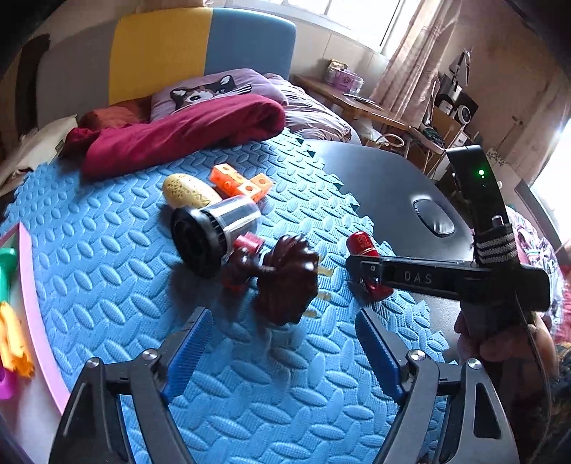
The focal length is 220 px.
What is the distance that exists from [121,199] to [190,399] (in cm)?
21.4

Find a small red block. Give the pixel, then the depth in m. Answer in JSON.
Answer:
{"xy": [248, 243], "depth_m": 0.147}

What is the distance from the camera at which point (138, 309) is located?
139mm

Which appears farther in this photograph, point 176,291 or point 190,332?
point 176,291

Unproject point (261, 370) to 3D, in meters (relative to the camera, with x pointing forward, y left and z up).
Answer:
(0.141, 0.016, -0.087)

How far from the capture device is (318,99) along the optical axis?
87.6 centimetres

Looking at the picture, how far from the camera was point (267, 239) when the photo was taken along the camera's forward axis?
21.5 centimetres

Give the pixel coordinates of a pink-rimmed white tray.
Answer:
(33, 314)

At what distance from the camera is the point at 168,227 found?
0.627 ft

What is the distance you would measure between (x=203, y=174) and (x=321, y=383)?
256 mm

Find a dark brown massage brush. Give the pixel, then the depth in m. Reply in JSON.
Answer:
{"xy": [285, 281], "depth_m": 0.136}

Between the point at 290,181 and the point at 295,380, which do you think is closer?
the point at 295,380

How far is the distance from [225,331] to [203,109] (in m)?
0.305

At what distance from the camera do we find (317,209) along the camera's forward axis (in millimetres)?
265

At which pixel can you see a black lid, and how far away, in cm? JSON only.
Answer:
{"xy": [210, 228], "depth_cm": 13.9}

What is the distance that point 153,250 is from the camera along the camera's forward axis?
0.173 meters

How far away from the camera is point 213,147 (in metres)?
0.293

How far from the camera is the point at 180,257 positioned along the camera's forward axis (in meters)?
0.177

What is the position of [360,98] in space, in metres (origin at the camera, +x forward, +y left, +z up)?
(0.863, -0.388, 0.760)

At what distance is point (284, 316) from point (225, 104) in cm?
31.0

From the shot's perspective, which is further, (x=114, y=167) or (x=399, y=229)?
(x=399, y=229)

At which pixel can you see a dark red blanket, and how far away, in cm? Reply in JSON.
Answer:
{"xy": [178, 132], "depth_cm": 23.8}
